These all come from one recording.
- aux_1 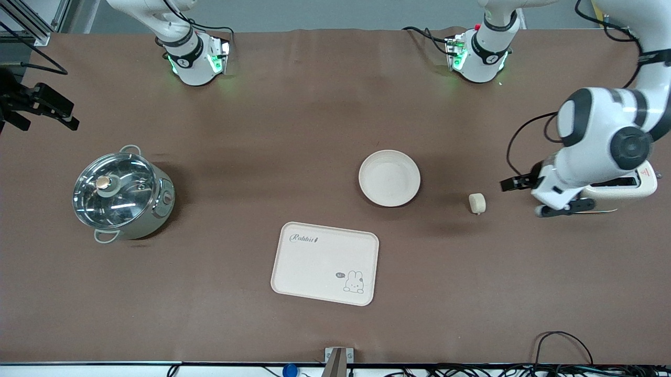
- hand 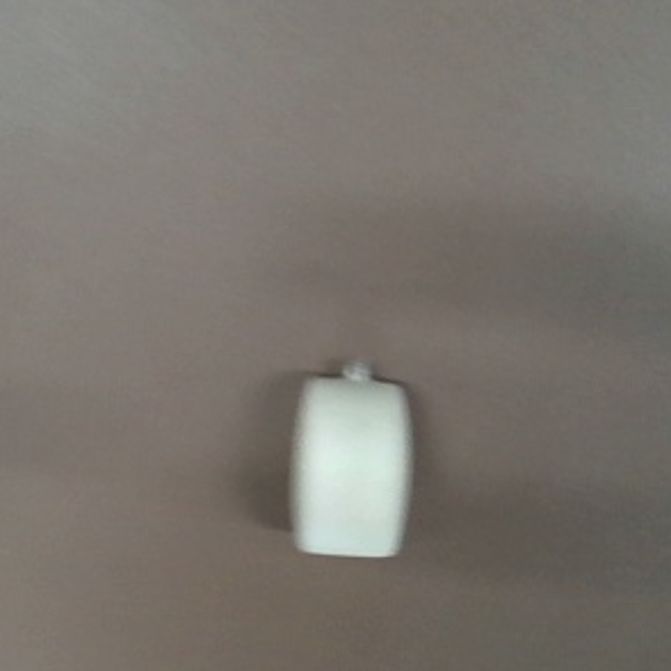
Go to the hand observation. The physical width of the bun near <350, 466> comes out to 3.9 centimeters.
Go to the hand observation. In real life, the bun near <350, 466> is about 6.8 centimeters long.
